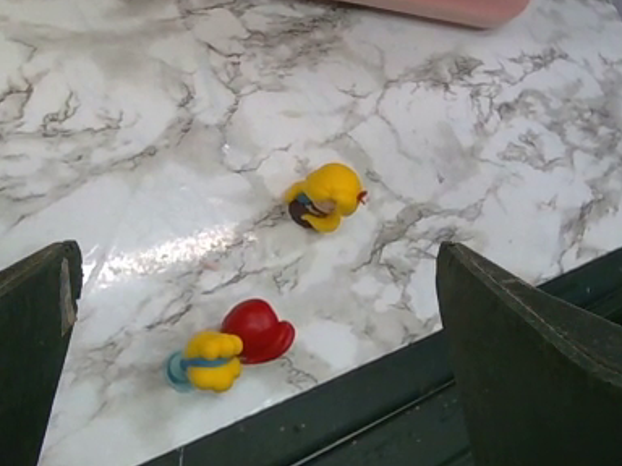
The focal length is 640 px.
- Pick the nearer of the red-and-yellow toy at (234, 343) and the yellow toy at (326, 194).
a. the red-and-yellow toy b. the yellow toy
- a
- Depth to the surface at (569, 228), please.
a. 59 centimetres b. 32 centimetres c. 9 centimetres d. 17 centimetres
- a
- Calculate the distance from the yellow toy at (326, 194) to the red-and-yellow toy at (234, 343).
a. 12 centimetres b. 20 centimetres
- a
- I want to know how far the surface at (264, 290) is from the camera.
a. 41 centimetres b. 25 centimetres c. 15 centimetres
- a
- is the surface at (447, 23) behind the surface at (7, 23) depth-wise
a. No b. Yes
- b
